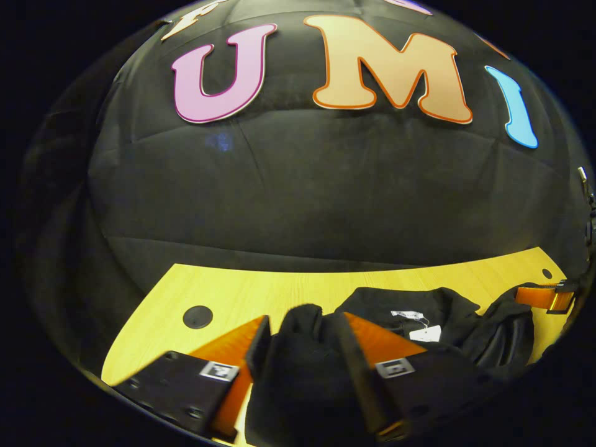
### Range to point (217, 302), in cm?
26.3 centimeters.

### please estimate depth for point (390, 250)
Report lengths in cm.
38.0 centimeters.

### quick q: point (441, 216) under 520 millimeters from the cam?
Yes.

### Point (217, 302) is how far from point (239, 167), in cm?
28.0 centimeters.

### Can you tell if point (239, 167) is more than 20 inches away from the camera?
No.

